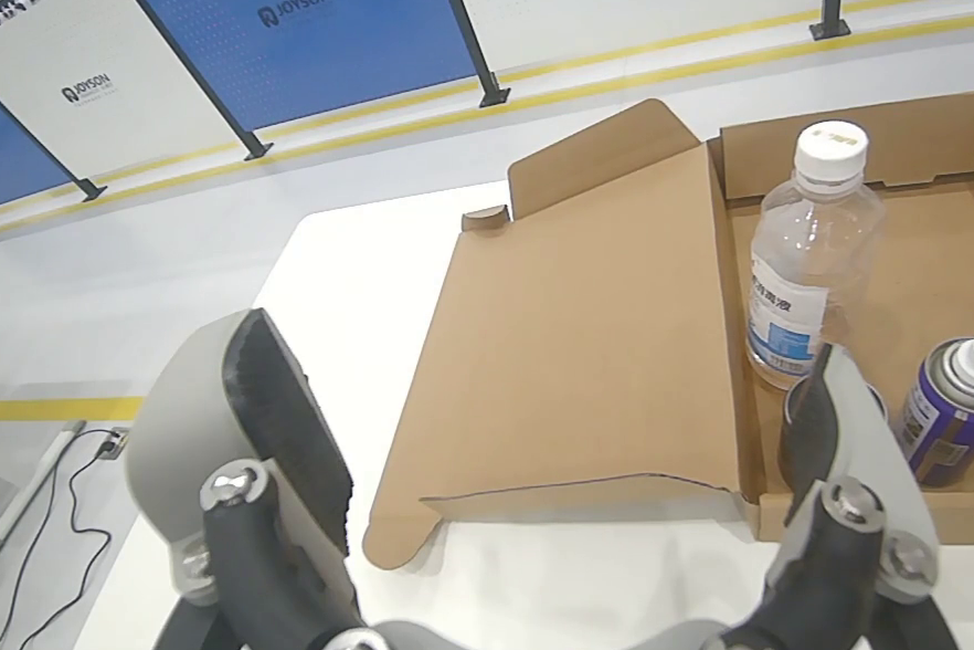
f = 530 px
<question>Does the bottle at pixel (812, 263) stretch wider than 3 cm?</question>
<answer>yes</answer>
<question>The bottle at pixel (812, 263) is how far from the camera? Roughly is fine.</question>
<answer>I'd say 26 cm.</answer>
